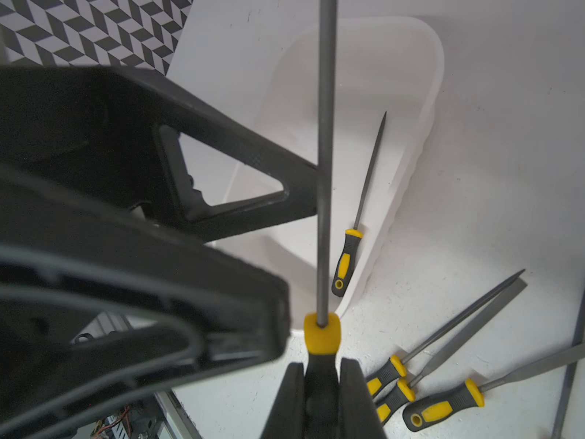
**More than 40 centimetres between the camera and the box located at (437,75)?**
no

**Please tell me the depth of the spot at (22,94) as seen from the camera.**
approx. 6.7 centimetres

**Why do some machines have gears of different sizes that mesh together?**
Gears of different sizes let a machine trade speed for turning force, or the other way round.

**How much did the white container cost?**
I can't tell from the photo.

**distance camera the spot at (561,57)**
approx. 18.3 centimetres

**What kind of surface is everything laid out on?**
A plain white tabletop.

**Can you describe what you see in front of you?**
I see a white surface with a white plastic container on it, and a file with a yellow and black handle lies inside the container. More files with similar handles lie outside it at the lower right, and another is upright close to the camera, by my black gripper. There is a black and white geometric pattern in the top left corner.

